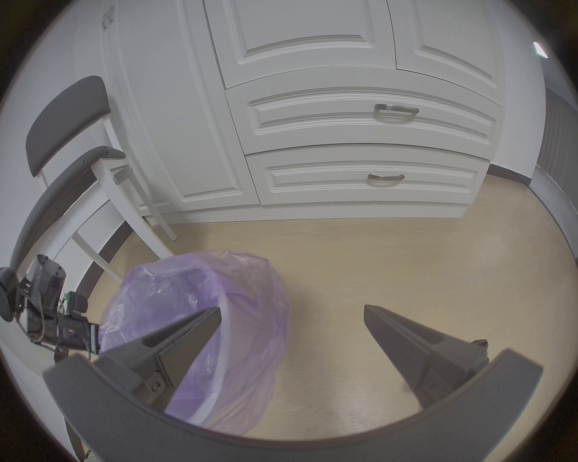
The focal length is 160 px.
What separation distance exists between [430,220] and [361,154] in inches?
15.12

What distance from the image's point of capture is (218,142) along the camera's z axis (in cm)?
39.0

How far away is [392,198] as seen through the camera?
435 millimetres

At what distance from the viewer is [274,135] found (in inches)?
14.21

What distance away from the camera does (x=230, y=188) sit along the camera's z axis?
51.0 cm

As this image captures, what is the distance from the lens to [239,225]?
61.6 centimetres

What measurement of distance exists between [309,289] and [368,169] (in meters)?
0.361

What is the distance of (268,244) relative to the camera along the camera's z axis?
20.36 inches

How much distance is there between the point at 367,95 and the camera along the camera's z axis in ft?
0.834

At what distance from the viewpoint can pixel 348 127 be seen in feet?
1.038

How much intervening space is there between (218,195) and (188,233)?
0.886ft

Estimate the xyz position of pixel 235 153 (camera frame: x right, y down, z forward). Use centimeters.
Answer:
(-15.5, -22.6, 41.0)

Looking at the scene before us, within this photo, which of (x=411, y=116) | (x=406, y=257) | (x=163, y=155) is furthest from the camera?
(x=163, y=155)

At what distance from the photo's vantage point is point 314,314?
13.21 inches

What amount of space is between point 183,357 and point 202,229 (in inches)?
27.11

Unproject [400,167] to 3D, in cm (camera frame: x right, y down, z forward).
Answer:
(31.2, -17.9, 36.3)

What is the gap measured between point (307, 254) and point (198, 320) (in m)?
0.408

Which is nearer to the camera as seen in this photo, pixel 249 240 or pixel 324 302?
pixel 324 302

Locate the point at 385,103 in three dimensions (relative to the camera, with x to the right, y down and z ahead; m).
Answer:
(0.217, -0.289, 0.254)

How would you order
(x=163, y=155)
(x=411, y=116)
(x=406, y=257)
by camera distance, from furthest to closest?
(x=163, y=155), (x=406, y=257), (x=411, y=116)

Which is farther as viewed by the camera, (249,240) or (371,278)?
(249,240)

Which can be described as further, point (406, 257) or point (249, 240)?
point (249, 240)

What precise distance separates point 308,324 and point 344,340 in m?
0.087
